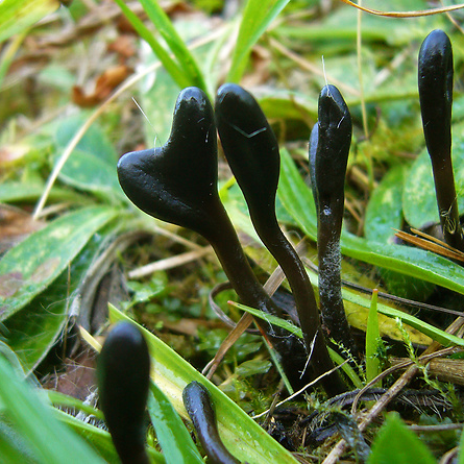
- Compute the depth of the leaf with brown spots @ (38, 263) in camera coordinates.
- It's roughly 14 cm from the lens.
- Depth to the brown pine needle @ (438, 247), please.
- 12 cm.
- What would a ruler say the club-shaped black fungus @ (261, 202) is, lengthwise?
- About 5 cm.
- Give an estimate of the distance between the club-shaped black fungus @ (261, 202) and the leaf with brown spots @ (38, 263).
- The distance is about 6 cm.
